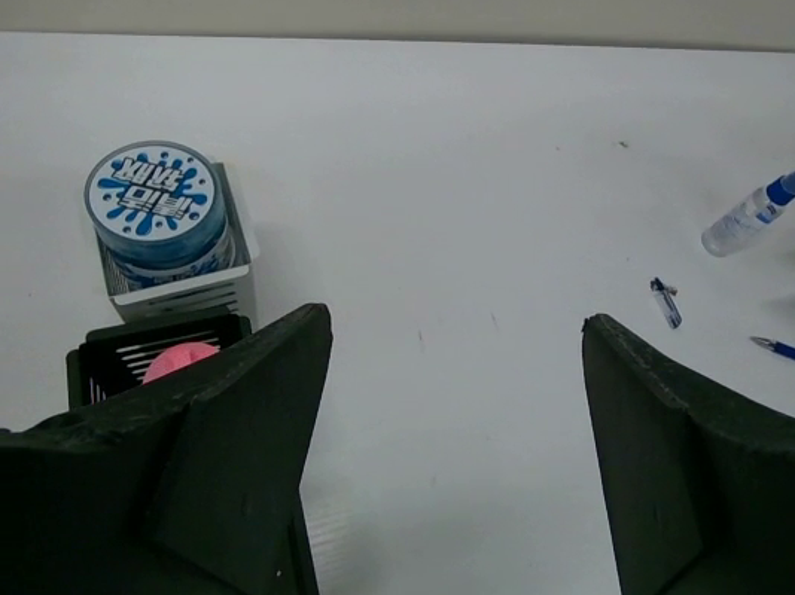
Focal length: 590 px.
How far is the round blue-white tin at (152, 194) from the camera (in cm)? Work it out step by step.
Real span ≈ 7.4 cm
Opposite edges: (140, 143), (174, 279)
Apparent span = √((174 − 140)² + (279 − 143)²) = 140 px
Depth = focal length × real span / apparent span = 590 × 7.4 / 140 = 31.2 cm
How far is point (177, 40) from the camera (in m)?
0.52
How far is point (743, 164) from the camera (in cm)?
66.4
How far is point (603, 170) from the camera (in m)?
0.60
